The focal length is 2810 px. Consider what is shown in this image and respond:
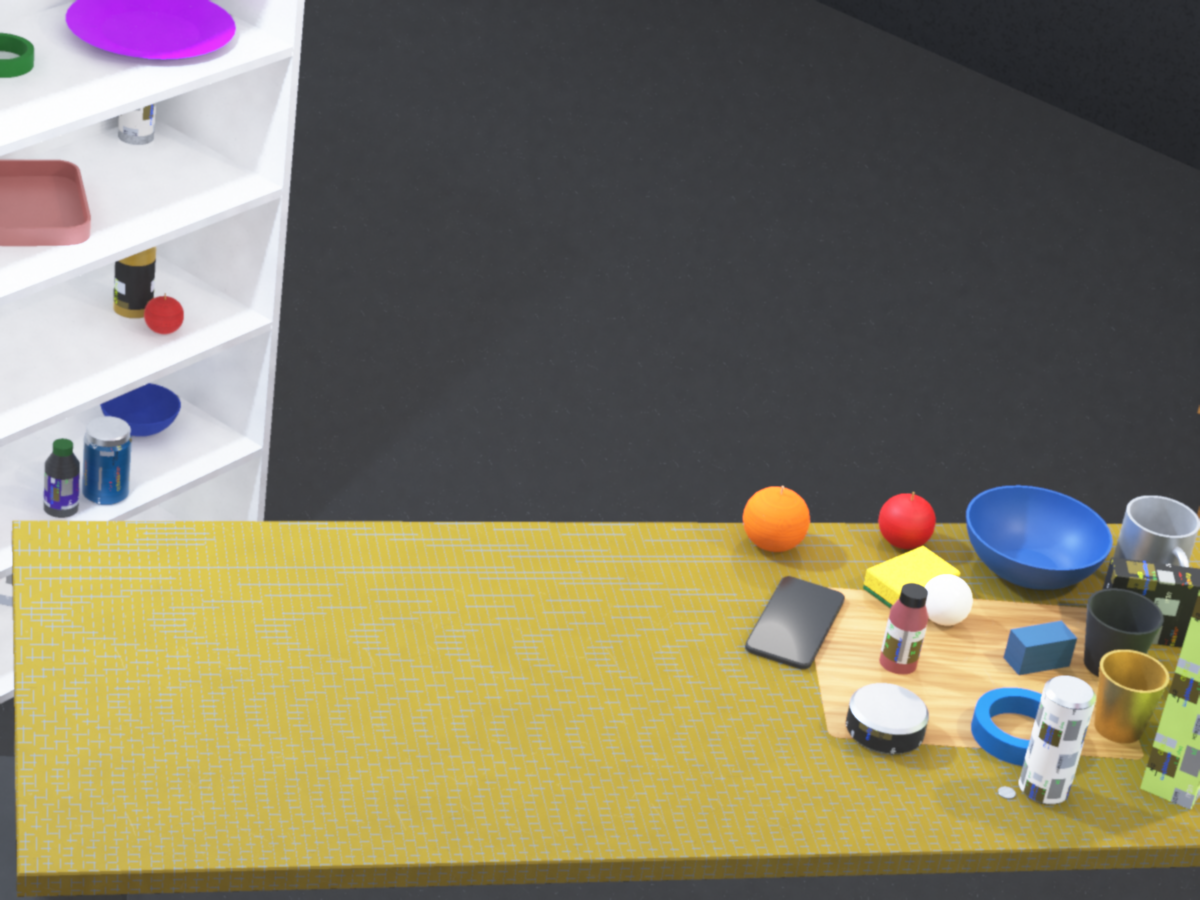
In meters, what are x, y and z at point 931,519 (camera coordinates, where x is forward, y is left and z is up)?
(3.259, -0.385, -0.081)

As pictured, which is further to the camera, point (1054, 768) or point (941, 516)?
point (941, 516)

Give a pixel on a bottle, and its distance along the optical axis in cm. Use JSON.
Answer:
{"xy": [905, 630], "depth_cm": 304.2}

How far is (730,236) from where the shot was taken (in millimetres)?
5727

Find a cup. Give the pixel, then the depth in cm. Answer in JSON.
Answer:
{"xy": [1118, 624], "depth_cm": 314.7}

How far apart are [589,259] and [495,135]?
541 millimetres

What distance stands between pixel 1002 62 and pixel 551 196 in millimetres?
1336

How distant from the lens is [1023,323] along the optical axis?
5.577 metres

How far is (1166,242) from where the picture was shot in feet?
19.557

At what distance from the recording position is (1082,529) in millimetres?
3304

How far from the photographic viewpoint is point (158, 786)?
2.758 metres

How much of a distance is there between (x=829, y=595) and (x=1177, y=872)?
50.51 inches

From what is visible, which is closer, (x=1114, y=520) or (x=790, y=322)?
(x=1114, y=520)

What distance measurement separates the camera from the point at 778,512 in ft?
10.501

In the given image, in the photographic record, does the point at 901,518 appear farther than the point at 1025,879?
No

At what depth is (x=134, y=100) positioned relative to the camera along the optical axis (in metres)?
3.824

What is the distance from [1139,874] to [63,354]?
177.2 cm

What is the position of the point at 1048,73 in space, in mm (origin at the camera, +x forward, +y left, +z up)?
(6455, -1032, 866)

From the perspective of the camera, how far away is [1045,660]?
10.186 ft
